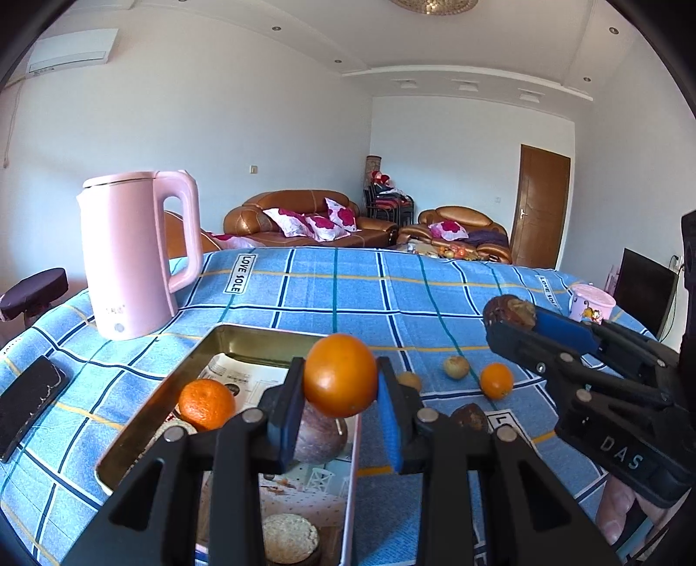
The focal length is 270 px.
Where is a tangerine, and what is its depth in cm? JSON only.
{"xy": [339, 364], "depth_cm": 10.3}
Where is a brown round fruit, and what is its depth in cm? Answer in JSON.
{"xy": [455, 366], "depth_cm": 25.4}
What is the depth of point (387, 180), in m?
3.928
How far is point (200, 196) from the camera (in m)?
2.057
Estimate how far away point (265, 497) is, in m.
0.133
